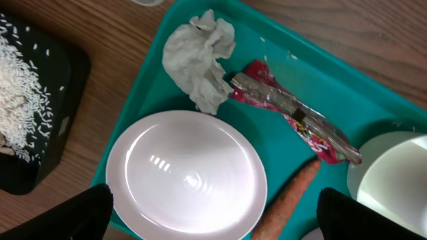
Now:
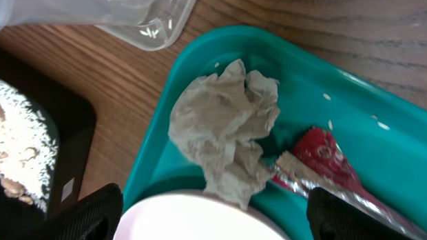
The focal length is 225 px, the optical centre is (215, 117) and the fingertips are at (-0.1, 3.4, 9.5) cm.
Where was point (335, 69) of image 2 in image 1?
[266, 18]
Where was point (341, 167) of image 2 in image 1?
[272, 80]
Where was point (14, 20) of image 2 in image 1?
out of view
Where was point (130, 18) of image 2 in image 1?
out of view
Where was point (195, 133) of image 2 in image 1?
[185, 53]
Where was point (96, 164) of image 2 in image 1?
[87, 107]
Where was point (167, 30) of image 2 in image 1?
out of view
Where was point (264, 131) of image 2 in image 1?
[227, 54]
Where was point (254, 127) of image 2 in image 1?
[221, 51]
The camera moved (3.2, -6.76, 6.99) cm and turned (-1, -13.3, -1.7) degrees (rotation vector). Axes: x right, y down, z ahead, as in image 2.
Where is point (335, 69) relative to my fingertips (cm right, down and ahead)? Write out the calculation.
In image 1: (266, 18)
Lens distortion: small
Without the rotation = (266, 18) rotated by (1, 13.3, 1.7) degrees = (329, 7)
Parallax in y = 7 − 69 = -62 px
Pixels from centre = 7 − 117 = -110 px
Depth = (focal length × move down − pixels from centre × move ahead) / parallax = (225 × (-6.76) − (-110) × 6.99) / (-62) = (-1521 − (-768.9)) / (-62) = -752.1 / (-62) = 12.1 cm
Right of the camera = (x − centre x) × depth / focal length = (335 − 215) × 12.1 / 225 = 6.5 cm
Down from the camera = (y − centre y) × depth / focal length = (69 − 117) × 12.1 / 225 = -2.6 cm
Offset = (right, down, depth) − fingertips = (6.5, -2.6, 12.1) − (-0.1, 3.4, 9.5) = (6.6, -6.0, 2.6) cm
Between the fingers? no
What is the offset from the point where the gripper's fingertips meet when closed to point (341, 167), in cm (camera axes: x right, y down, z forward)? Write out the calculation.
In image 1: (272, 80)
Lens distortion: small
Without the rotation = (272, 80) rotated by (1, 13.3, 1.7) degrees = (334, 75)
Parallax in y = 75 − 167 = -92 px
Pixels from centre = 75 − 117 = -42 px
Depth = (focal length × move down − pixels from centre × move ahead) / parallax = (225 × (-6.76) − (-42) × 6.99) / (-92) = (-1521 − (-293.58)) / (-92) = -1227.42 / (-92) = 13.3 cm
Right of the camera = (x − centre x) × depth / focal length = (341 − 215) × 13.3 / 225 = 7.4 cm
Down from the camera = (y − centre y) × depth / focal length = (167 − 117) × 13.3 / 225 = 3.0 cm
Offset = (right, down, depth) − fingertips = (7.4, 3.0, 13.3) − (-0.1, 3.4, 9.5) = (7.5, -0.4, 3.8) cm
Between the fingers? no
